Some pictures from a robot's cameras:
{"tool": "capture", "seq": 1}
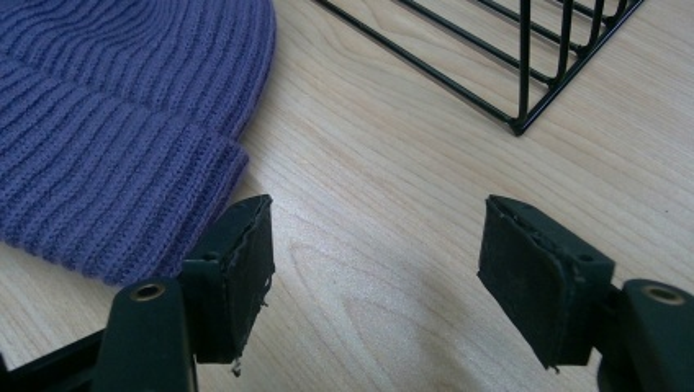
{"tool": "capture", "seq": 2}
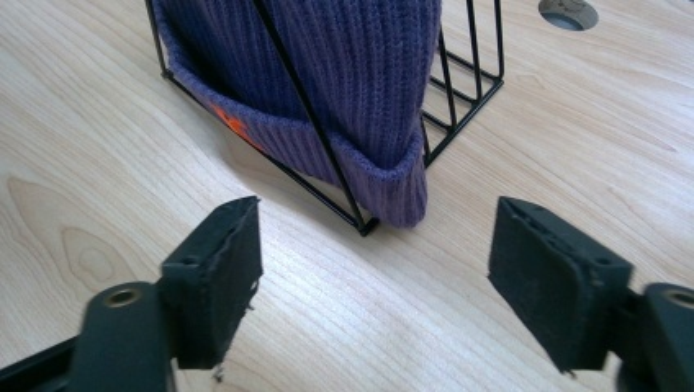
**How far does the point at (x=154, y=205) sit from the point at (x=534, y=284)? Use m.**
0.203

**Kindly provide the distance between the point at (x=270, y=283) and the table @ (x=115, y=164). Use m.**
0.130

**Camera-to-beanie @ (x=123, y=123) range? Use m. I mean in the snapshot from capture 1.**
0.104

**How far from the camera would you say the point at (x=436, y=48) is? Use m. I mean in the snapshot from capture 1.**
0.182

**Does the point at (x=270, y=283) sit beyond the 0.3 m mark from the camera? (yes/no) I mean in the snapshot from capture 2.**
No

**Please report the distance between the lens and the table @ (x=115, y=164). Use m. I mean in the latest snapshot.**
0.223

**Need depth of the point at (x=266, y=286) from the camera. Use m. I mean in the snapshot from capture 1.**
0.091

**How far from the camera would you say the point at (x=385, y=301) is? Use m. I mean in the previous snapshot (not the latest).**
0.126

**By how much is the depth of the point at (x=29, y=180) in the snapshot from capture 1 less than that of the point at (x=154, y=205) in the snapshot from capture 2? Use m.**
0.113

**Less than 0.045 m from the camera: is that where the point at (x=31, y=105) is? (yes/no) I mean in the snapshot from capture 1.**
No

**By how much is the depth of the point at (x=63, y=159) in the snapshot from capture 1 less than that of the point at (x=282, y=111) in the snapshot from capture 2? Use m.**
0.092

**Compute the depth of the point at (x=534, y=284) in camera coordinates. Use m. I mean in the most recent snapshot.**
0.079

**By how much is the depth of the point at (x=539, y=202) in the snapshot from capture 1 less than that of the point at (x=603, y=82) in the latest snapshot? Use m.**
0.118

